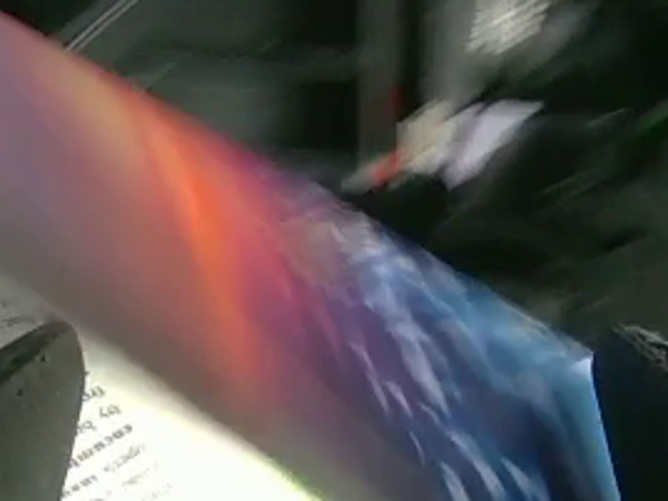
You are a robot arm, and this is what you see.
What's the camera depth reading for pixel (195, 28)?
=> Close to 0.203 m.
Which one's nearer, pixel (335, 118) or pixel (38, 454)?
=> That's pixel (38, 454).
Estimate the camera's range to pixel (175, 16).
=> Looks like 0.200 m.
Can you tell how far pixel (342, 53) is from the camera?
=> About 0.212 m.
